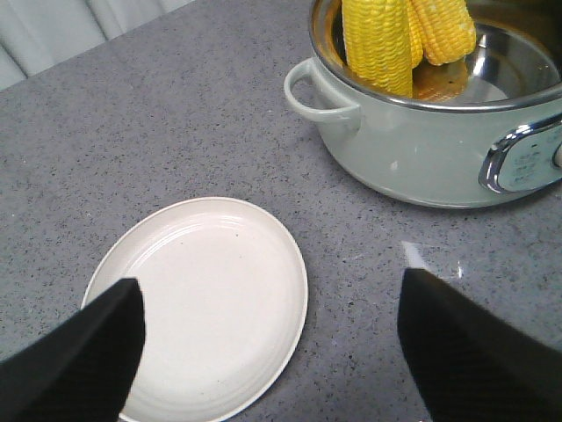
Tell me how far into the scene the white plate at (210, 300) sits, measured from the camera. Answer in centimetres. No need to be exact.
38 centimetres.
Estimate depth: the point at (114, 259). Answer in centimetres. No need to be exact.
Roughly 40 centimetres.
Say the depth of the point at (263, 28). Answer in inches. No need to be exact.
Looks like 24 inches.
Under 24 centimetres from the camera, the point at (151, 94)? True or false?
False.
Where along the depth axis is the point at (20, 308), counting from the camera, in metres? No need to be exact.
0.43 metres from the camera.
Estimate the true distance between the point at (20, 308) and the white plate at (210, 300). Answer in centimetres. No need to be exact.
The distance is about 20 centimetres.
